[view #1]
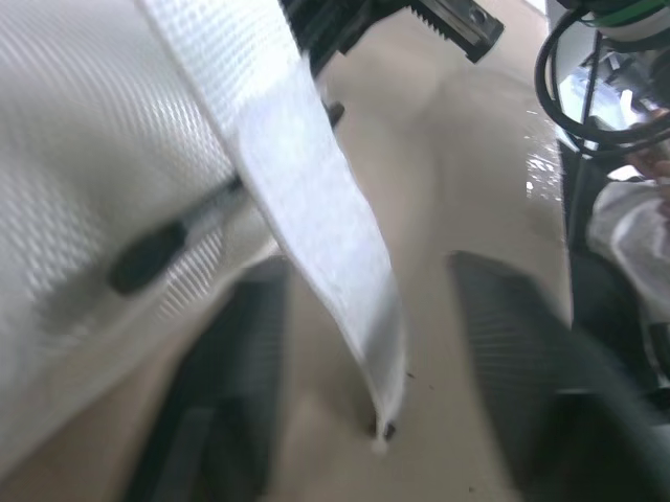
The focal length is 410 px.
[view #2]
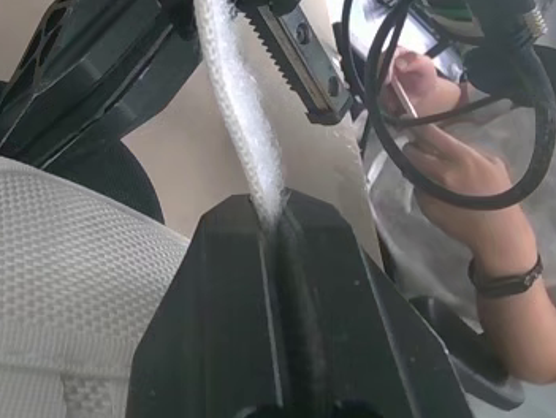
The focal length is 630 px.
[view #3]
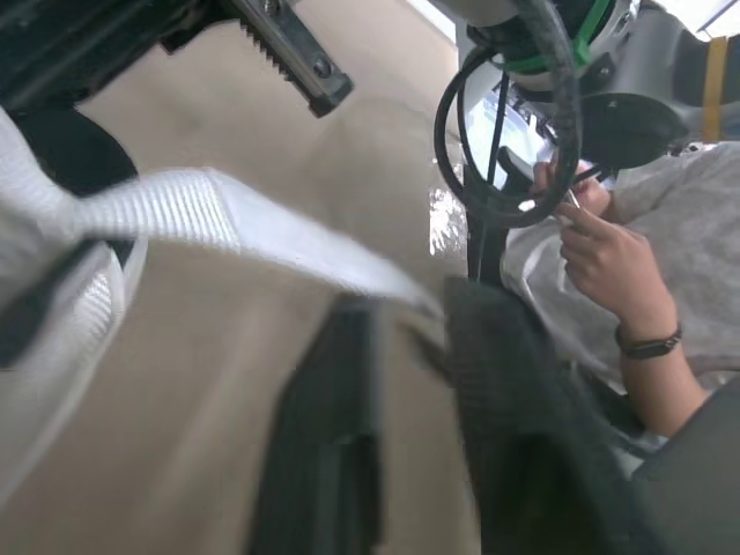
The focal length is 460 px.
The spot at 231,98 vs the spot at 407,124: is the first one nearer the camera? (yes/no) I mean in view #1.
Yes.

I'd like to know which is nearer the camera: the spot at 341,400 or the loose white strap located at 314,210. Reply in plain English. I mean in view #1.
Going with the loose white strap located at 314,210.

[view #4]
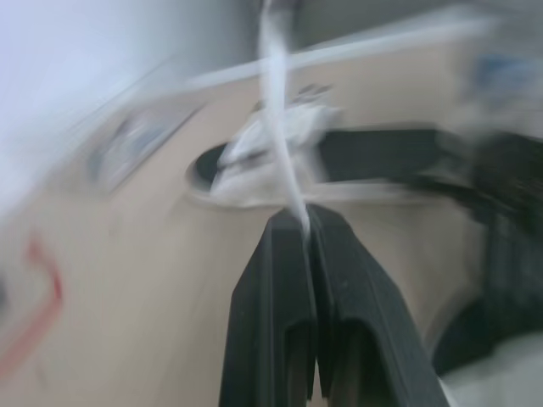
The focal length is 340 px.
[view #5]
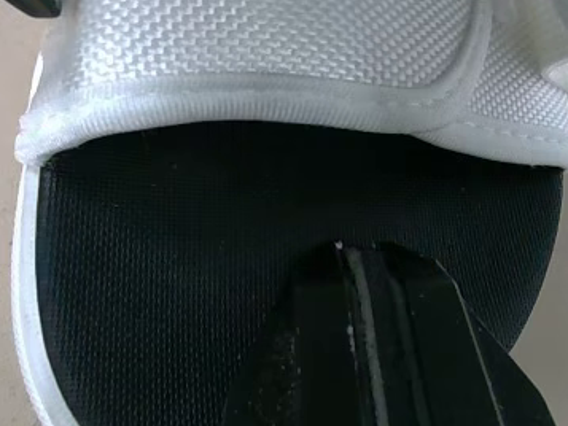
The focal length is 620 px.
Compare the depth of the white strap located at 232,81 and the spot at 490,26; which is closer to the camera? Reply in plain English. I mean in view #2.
the white strap located at 232,81

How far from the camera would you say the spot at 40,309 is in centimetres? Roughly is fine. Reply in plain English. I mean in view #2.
It's roughly 9cm from the lens.

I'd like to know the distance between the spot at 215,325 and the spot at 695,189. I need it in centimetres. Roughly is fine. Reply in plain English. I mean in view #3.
About 85cm apart.

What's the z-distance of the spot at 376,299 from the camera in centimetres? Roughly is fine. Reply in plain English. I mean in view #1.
9cm.

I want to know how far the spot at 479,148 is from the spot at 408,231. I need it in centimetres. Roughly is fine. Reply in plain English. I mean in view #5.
Roughly 2cm in a straight line.

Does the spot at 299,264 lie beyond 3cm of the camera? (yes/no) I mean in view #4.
Yes.

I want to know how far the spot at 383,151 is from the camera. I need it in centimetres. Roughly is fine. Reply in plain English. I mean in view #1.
21cm from the camera.

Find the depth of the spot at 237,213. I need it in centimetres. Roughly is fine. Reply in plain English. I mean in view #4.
29cm from the camera.

